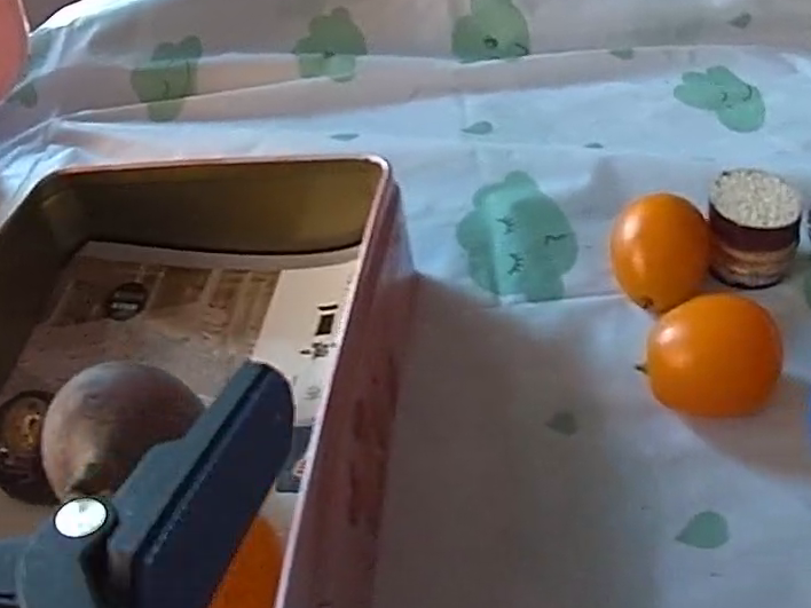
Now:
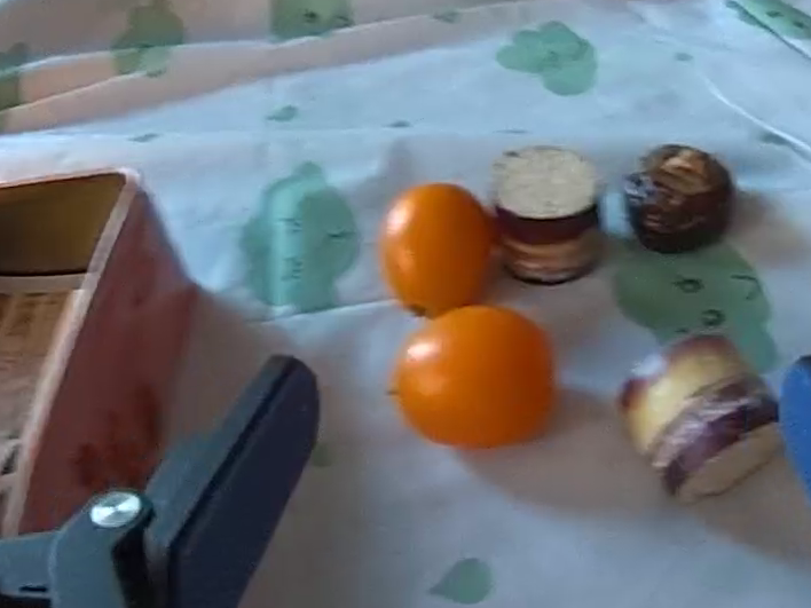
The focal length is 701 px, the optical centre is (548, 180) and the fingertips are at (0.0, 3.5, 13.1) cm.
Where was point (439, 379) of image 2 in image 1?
[686, 355]
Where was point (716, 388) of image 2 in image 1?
out of view
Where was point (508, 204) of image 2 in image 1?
[728, 214]
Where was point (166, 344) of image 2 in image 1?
[401, 322]
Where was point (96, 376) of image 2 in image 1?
[366, 339]
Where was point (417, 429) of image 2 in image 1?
[658, 401]
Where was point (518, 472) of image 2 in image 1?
[744, 440]
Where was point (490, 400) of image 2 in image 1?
[727, 376]
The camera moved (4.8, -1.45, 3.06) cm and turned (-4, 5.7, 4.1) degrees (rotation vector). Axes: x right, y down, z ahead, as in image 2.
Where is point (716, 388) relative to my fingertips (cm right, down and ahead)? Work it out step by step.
Same point in image 1: out of view, so can't triangulate
Estimated depth ≈ 14.2 cm
Right of the camera ≈ 3.6 cm
Down from the camera ≈ 4.4 cm
From the fingertips = (right, down, depth) - fingertips = (3.6, 4.4, 14.2) - (0.0, 3.5, 13.1) = (3.6, 0.9, 1.1) cm
Between the fingers? maybe
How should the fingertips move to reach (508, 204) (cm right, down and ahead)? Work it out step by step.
Same point in image 1: (728, 214)
Lens distortion: small
Without the rotation = (728, 214) rotated by (4, -5.7, -4.1) degrees = (655, 155)
Shift in x = 655 - 508 = 147 px
Pixels from centre = 655 - 548 = 107 px
Depth = (focal length × move right - pixels from centre × move ahead) / shift = (701 × 4.8 - 107 × 3.06) / 147 = (3364.8 - 327.42) / 147 = 3037.38 / 147 = 20.7 cm
Right of the camera = (x - centre x) × depth / focal length = (508 - 548) × 20.7 / 701 = -1.2 cm
Down from the camera = (y - centre y) × depth / focal length = (204 - 180) × 20.7 / 701 = 0.7 cm
From the fingertips = (right, down, depth) - fingertips = (-1.2, 0.7, 20.7) - (0.0, 3.5, 13.1) = (-1.2, -2.8, 7.6) cm
Between the fingers? no
